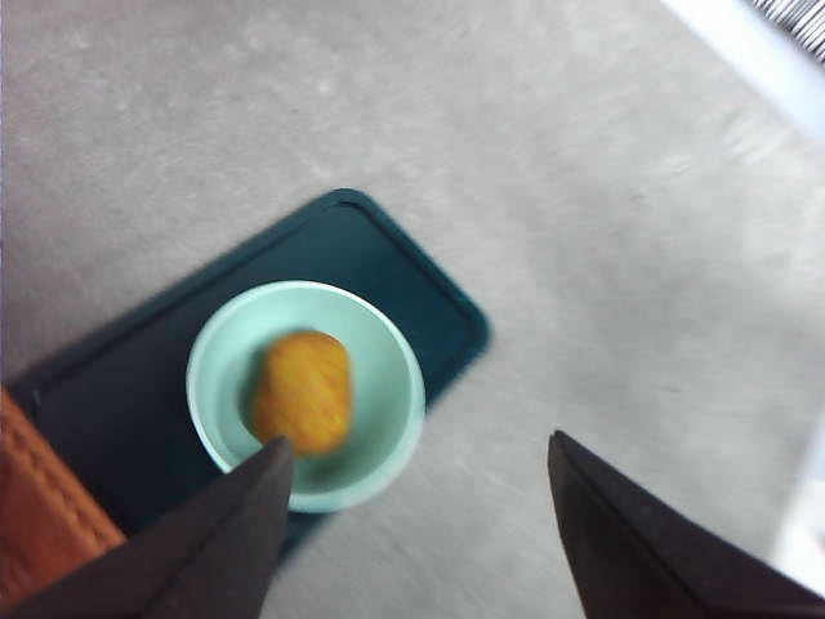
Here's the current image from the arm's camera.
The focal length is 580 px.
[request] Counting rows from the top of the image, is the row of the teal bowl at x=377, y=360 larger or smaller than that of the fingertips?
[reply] The row number is smaller for the teal bowl at x=377, y=360.
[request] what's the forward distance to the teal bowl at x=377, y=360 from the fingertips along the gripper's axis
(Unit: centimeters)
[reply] Still 21.5 cm.
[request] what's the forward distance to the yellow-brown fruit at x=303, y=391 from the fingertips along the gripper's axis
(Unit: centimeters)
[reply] Still 17.9 cm.
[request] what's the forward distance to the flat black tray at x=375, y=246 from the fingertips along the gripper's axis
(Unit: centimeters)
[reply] Still 31.9 cm.
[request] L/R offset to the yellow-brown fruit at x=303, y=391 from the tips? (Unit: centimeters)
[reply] It comes to 6.6 cm left.
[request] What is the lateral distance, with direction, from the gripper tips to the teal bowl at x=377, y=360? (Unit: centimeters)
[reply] 2.8 cm left.
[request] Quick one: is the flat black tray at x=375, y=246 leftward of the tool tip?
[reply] yes
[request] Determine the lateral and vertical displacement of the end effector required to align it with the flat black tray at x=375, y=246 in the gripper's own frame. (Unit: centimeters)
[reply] It's 3.6 cm left and 3.7 cm down.
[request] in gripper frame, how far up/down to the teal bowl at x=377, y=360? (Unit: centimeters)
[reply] The gripper should go 8.1 cm down.
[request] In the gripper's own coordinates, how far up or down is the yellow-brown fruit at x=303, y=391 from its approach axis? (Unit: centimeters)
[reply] Move 8.3 cm down.
